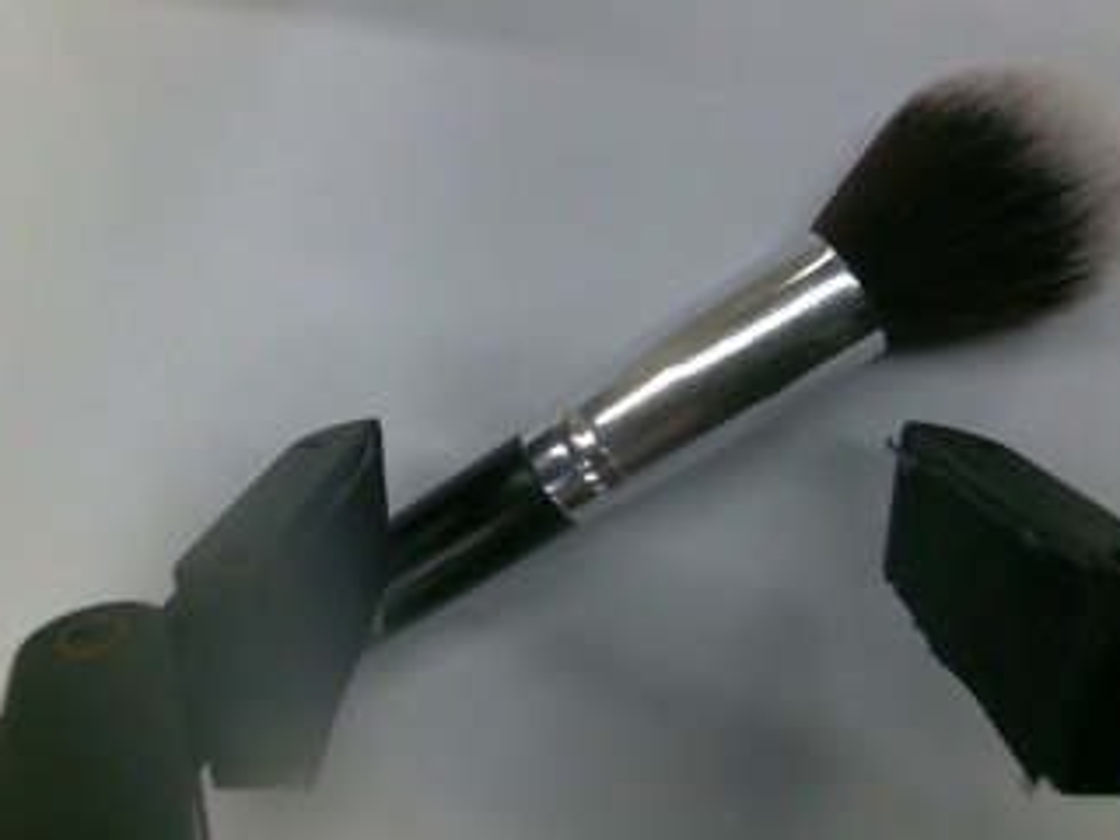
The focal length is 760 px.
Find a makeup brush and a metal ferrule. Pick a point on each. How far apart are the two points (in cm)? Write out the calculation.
Makeup brush: at (964, 236), depth ≈ 9.5 cm
Metal ferrule: at (778, 334), depth ≈ 10.4 cm
Difference in the image plane ≈ 2.4 cm
Depth difference = 10.4 - 9.5 = 0.9 cm
Total distance = √(difference in the image plane² + depth difference²) = √(2.4² + 0.9²) = 2.6 cm
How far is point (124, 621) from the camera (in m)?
0.065
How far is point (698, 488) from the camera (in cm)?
12.4
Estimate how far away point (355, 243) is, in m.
0.131
